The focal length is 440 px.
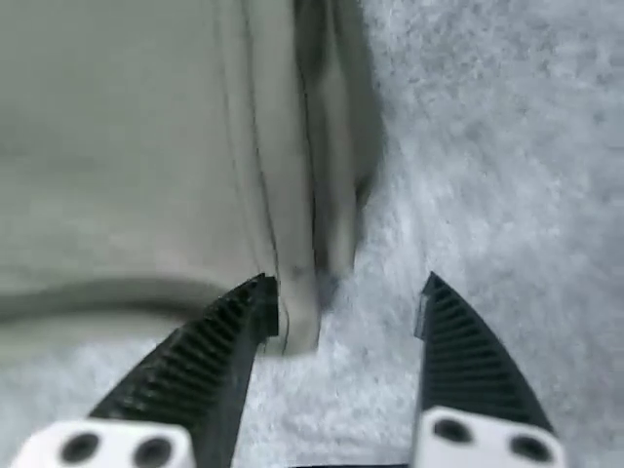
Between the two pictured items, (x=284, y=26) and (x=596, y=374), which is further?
(x=596, y=374)

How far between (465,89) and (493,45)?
0.045 ft

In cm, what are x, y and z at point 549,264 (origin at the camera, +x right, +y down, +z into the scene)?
(8.1, 1.2, 14.8)

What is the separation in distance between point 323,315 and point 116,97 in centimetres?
10.5

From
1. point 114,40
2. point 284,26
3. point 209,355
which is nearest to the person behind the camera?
point 209,355

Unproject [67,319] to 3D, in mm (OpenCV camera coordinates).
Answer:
(-91, 35, 171)

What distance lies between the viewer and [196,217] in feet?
0.520

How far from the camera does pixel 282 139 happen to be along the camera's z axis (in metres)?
0.140

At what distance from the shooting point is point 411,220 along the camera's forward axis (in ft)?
0.484

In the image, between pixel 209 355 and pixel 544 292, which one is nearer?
pixel 209 355

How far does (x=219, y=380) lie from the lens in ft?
0.306

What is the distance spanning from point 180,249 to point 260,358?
5.2 cm

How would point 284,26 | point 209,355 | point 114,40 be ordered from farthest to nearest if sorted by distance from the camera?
point 114,40 → point 284,26 → point 209,355

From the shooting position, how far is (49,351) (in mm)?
176

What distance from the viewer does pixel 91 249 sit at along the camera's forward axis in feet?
0.542

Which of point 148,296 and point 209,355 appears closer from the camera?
point 209,355

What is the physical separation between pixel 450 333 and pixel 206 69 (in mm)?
106

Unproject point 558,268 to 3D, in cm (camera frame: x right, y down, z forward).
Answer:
(8.4, 1.3, 14.8)

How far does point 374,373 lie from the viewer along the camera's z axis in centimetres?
16.7

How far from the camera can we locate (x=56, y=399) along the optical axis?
0.186 m

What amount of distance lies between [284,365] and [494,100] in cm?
11.7

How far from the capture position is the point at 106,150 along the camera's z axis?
0.155 m

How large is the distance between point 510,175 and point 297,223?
69 mm
